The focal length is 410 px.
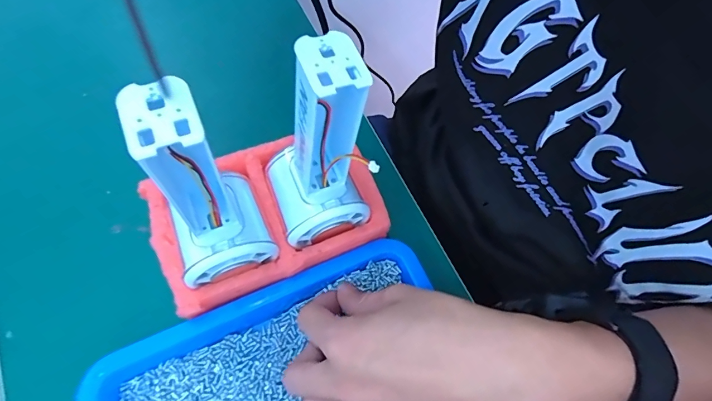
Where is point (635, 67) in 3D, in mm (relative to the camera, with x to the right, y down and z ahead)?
(149, -71, 218)

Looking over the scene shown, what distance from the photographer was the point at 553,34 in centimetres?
24.7

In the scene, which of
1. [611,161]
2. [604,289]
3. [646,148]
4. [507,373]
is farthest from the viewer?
[604,289]

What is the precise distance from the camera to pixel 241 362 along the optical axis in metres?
0.262

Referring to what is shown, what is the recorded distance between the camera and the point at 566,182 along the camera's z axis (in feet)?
0.957

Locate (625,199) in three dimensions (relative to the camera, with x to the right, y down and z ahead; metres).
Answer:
(0.167, -0.001, 0.252)

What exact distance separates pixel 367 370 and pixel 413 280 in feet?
0.311

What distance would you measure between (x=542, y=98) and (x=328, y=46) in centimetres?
17.0

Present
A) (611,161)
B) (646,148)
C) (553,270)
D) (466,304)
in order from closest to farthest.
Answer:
(466,304), (646,148), (611,161), (553,270)

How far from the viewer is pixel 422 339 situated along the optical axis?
0.195 metres

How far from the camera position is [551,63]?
258 millimetres

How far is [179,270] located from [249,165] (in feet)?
0.266

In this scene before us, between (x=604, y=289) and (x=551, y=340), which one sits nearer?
(x=551, y=340)

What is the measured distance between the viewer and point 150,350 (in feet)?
0.799

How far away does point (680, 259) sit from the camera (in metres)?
0.236

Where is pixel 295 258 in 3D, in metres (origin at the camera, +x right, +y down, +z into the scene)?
(-0.038, 0.037, 0.258)

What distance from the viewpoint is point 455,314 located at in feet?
0.654

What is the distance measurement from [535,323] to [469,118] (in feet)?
0.569

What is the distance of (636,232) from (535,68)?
0.122 meters

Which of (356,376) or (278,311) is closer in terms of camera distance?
(356,376)

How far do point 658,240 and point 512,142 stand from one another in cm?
11.1

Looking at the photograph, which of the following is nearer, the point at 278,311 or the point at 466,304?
the point at 466,304

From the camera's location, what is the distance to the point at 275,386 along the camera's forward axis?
25.7 cm
